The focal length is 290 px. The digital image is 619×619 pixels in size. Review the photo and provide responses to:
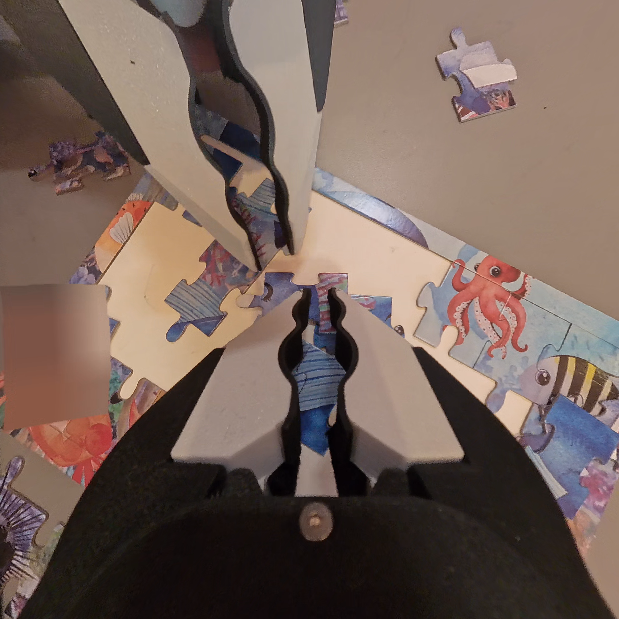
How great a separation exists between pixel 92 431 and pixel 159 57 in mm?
172

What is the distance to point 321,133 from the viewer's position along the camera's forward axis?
0.182m

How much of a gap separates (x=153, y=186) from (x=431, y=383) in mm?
190

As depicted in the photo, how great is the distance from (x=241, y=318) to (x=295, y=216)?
0.064 metres

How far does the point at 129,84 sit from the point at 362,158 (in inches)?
4.77

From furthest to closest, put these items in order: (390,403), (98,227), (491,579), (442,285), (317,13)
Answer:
(98,227) → (442,285) → (317,13) → (390,403) → (491,579)

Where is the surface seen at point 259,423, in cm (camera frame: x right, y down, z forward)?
(-1.2, 2.8, 7.0)

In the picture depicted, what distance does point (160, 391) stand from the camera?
160 mm

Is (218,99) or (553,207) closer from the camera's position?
(553,207)

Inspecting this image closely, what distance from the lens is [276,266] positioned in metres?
0.169

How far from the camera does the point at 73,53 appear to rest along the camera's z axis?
0.087 metres

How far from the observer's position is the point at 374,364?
0.087 meters

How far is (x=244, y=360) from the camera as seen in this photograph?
89 mm

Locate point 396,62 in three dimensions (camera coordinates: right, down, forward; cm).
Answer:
(5.5, -15.3, 18.7)

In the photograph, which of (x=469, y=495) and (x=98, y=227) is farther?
(x=98, y=227)

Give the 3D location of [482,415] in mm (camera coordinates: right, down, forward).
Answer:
(43, 27, 71)

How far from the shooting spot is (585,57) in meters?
0.177

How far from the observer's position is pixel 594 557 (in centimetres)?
12.8

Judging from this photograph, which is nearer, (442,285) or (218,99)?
(442,285)

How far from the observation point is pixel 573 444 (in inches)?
5.35

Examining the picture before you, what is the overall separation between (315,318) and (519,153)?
6.03 inches

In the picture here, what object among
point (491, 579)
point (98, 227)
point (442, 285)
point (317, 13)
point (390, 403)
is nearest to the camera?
point (491, 579)

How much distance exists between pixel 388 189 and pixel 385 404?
0.138 meters
